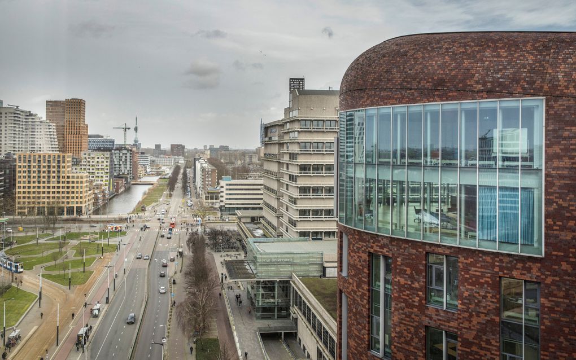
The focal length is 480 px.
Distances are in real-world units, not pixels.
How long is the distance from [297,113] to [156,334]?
36373 mm

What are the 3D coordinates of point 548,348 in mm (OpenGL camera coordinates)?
(8338, -5411, -15453)

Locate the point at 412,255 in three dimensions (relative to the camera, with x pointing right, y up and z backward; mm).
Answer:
(4725, -2882, -18328)

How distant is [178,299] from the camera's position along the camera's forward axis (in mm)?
66438

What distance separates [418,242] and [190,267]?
2406 inches

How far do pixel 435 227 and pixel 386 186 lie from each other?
2.58 m

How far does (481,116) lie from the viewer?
16.7 m

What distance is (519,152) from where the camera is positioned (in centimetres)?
1603

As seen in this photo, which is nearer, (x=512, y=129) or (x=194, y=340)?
(x=512, y=129)

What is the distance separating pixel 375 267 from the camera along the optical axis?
2014 centimetres

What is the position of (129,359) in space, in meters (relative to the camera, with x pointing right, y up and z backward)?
(-14.82, -16.83, -45.19)

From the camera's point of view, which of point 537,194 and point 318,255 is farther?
point 318,255

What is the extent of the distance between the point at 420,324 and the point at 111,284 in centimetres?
6480

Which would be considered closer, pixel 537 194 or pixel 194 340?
pixel 537 194

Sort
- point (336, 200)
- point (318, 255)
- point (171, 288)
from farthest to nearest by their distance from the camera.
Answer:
point (171, 288), point (318, 255), point (336, 200)

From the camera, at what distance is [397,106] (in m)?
18.7

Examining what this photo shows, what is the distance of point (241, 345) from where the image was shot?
162 ft

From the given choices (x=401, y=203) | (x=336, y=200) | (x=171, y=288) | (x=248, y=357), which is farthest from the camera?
(x=171, y=288)

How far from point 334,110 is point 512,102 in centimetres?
5619

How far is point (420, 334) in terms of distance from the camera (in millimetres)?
18188

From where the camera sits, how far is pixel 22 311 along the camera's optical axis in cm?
5806

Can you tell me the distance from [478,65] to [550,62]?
2.20m

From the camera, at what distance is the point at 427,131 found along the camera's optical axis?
17938 millimetres
